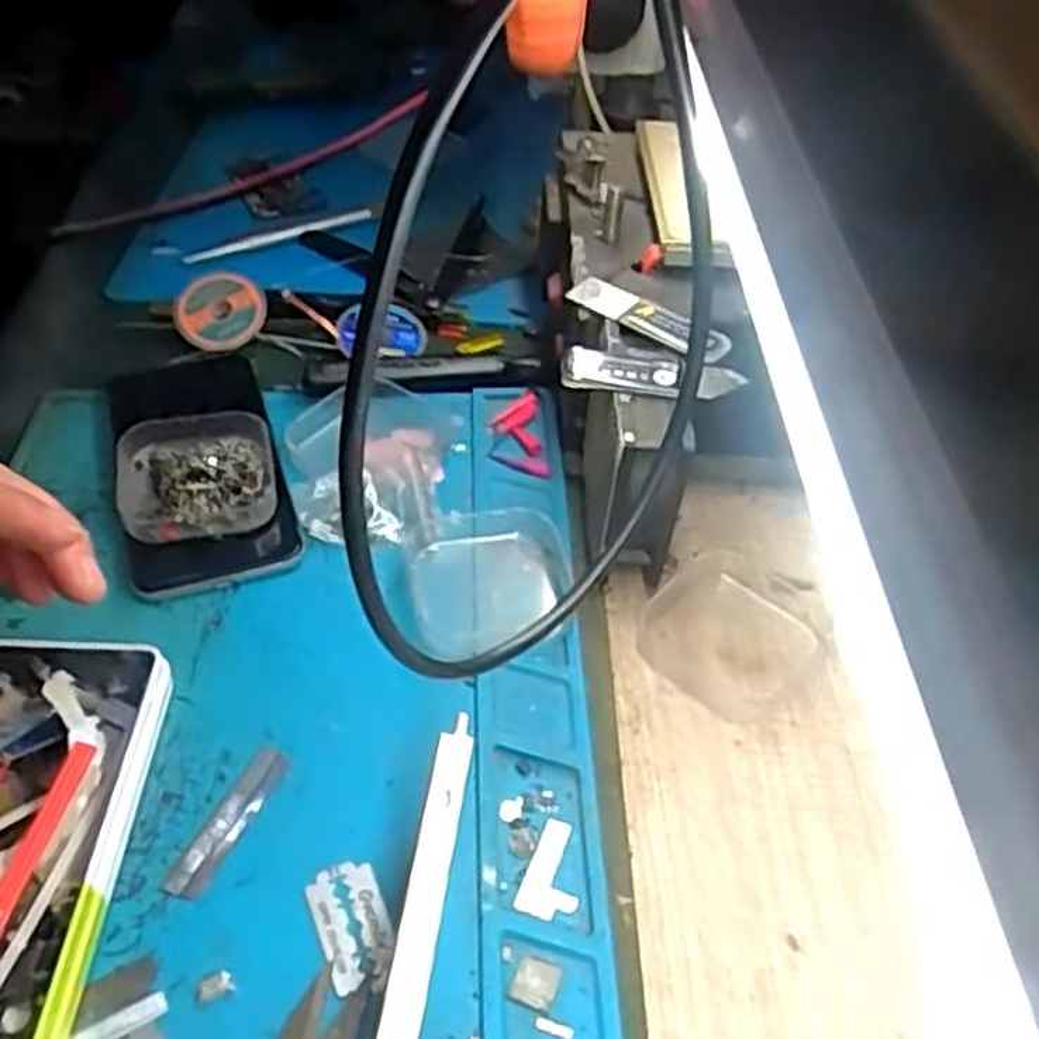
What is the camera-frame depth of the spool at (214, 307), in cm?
52.7
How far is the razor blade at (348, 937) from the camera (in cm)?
31.7
